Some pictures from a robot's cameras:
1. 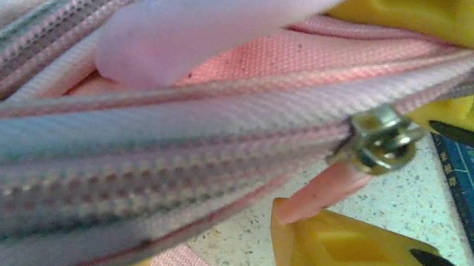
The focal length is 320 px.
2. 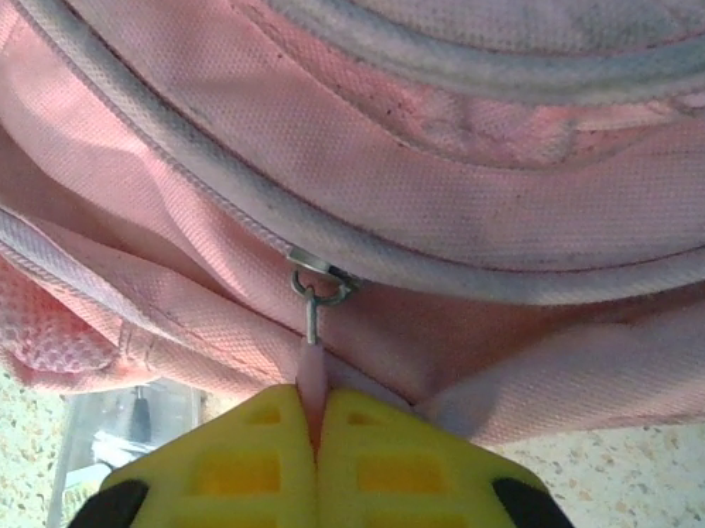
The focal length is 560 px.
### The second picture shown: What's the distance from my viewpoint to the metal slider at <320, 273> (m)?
0.094 m

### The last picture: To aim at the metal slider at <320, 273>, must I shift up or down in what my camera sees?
up

